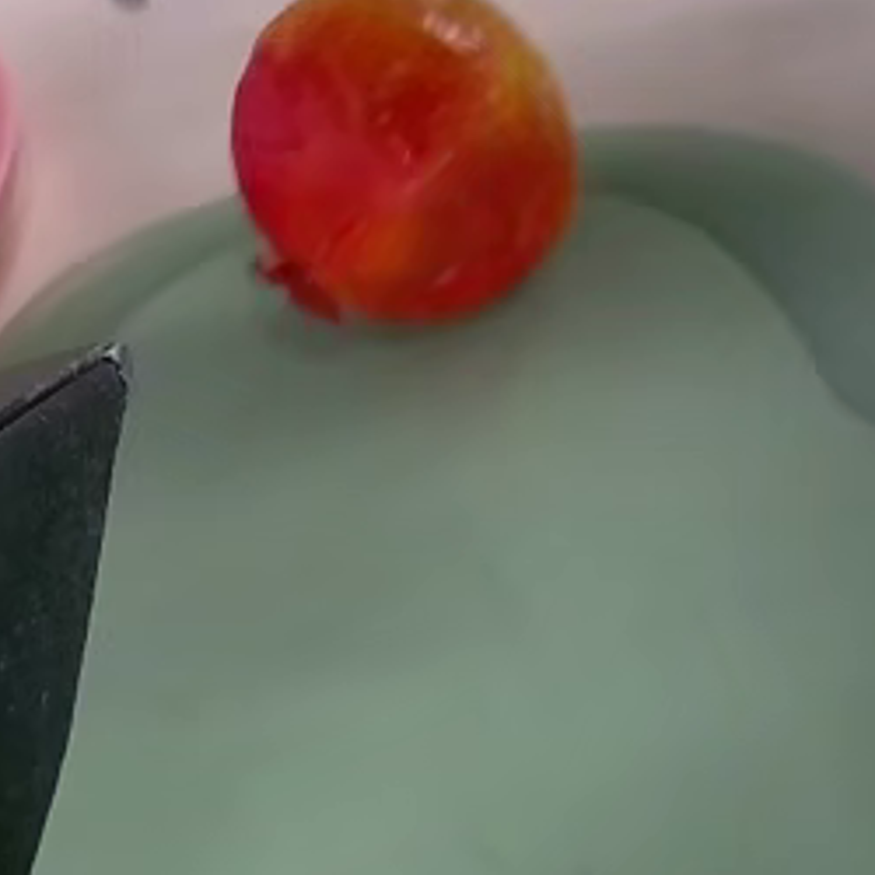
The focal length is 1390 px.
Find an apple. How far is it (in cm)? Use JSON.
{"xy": [407, 141], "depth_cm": 24.6}
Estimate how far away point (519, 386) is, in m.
0.266
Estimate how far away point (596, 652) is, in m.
0.223
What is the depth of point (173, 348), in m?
0.293
